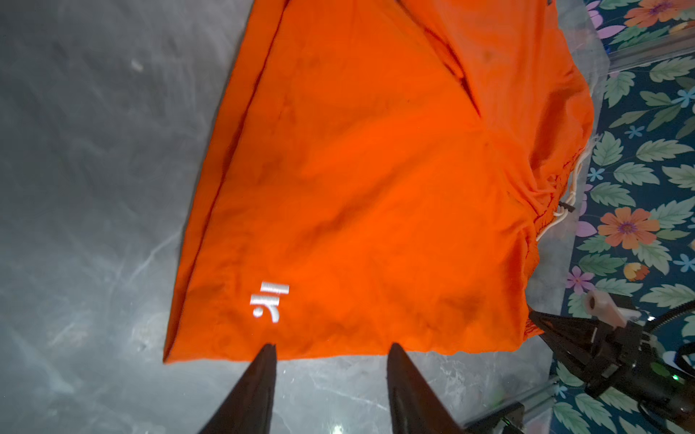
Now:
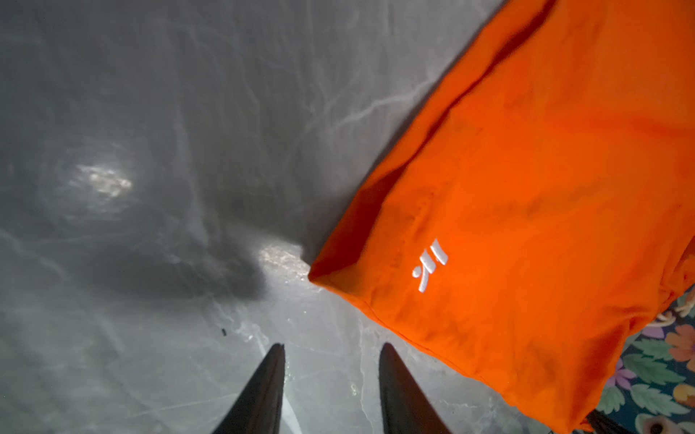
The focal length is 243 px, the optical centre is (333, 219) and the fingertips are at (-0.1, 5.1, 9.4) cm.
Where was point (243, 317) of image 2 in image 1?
[131, 422]
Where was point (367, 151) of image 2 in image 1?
[166, 276]
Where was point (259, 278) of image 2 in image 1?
[129, 391]
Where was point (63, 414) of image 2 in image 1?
out of view
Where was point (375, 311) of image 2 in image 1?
[233, 356]
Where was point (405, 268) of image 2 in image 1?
[243, 316]
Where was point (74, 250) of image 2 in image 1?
out of view
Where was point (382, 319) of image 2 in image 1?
[243, 357]
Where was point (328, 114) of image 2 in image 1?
[121, 275]
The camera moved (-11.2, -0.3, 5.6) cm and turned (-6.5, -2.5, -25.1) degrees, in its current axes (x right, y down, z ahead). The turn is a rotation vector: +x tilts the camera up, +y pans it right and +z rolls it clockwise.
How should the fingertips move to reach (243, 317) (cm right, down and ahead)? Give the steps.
Match in image 1: (131, 422)
Lens distortion: small
Corrected for the turn = (131, 422) rotated by (6.5, 2.5, 25.1) degrees = (105, 284)
Shift in x = 105 - 243 = -138 px
Pixels from centre = 105 - 333 = -228 px
Depth = (focal length · move right - pixels from centre · move ahead) / shift = (243 · (-11.2) - (-228) · 5.6) / (-138) = (-2721.6 - (-1276.8)) / (-138) = -1444.8 / (-138) = 10.5 cm
Right of the camera ≈ -3.9 cm
Down from the camera ≈ 3.9 cm
From the fingertips = (right, down, depth) - fingertips = (-3.9, 3.9, 10.5) - (-0.1, 5.1, 9.4) = (-3.8, -1.2, 1.1) cm
Would closing now pinch that exact spot? maybe
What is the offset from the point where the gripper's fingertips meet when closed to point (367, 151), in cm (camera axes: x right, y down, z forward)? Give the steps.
Match in image 1: (166, 276)
Lens distortion: small
Corrected for the turn = (166, 276) rotated by (6.5, 2.5, 25.1) degrees = (179, 176)
Shift in x = 179 - 367 = -188 px
Pixels from centre = 179 - 333 = -154 px
Depth = (focal length · move right - pixels from centre · move ahead) / shift = (243 · (-11.2) - (-154) · 5.6) / (-188) = (-2721.6 - (-862.4)) / (-188) = -1859.2 / (-188) = 9.9 cm
Right of the camera ≈ 1.4 cm
Down from the camera ≈ -2.6 cm
From the fingertips = (right, down, depth) - fingertips = (1.4, -2.6, 9.9) - (-0.1, 5.1, 9.4) = (1.5, -7.7, 0.5) cm
Would closing now pinch that exact spot? no
